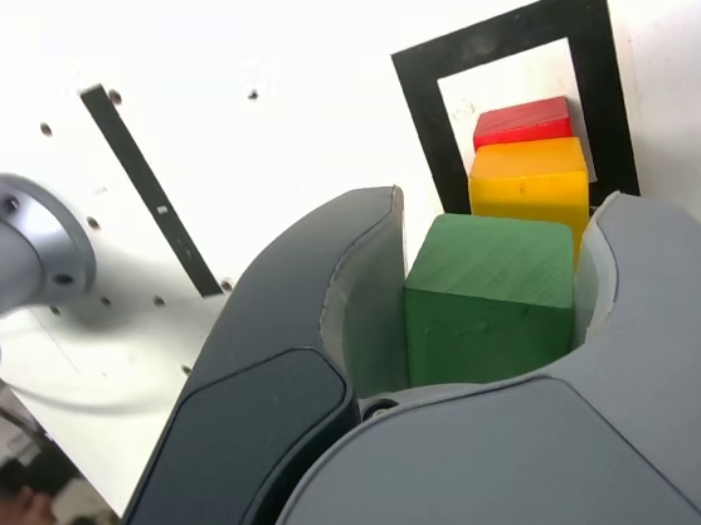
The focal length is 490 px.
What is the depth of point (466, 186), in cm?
26.0
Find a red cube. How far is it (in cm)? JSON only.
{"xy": [520, 121], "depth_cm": 20.8}
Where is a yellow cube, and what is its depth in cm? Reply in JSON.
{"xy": [527, 181], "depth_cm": 16.7}
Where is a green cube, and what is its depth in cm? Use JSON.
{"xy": [491, 301], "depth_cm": 11.5}
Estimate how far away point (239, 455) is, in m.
0.061
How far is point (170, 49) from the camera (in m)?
0.264
